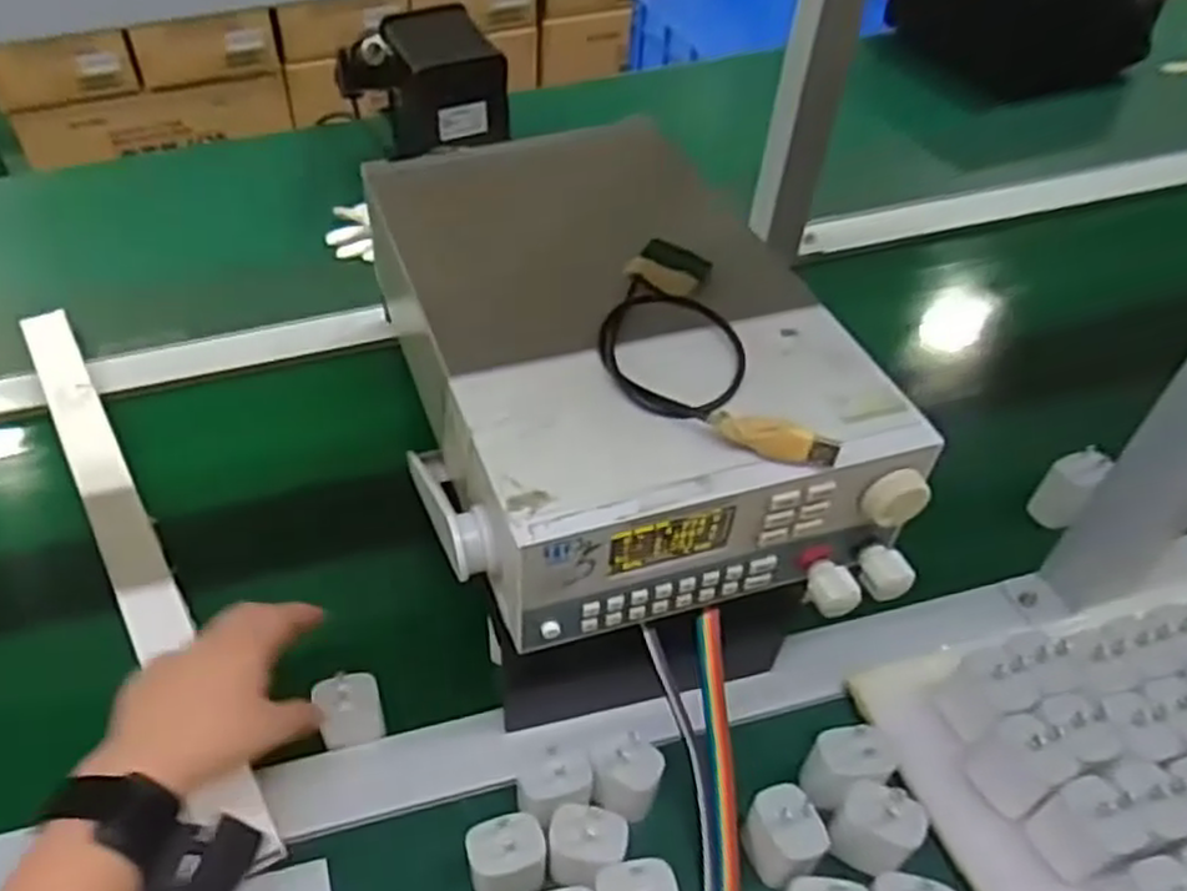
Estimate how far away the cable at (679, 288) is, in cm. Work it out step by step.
Edge pixels: (654, 240), (820, 467)
Actual size ≈ 14.6 cm
Size in the image = √((820 - 654)² + (467 - 240)²) = 281 px
Focal length ≈ 880 px
Distance from the camera = focal length · actual size / size in the image = 880 · 14.6 / 281 = 45.7 cm
